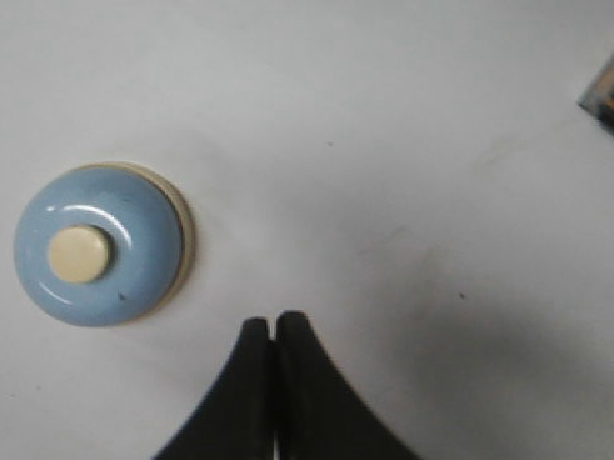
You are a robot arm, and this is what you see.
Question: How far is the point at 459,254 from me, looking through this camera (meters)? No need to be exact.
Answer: ~0.25 m

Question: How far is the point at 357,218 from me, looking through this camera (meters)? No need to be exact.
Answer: ~0.24 m

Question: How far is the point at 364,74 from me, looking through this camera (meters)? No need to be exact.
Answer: ~0.24 m

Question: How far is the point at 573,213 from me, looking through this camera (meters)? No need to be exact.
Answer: ~0.25 m

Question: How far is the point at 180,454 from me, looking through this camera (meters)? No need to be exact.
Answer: ~0.07 m

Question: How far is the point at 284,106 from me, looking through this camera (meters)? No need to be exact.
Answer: ~0.24 m

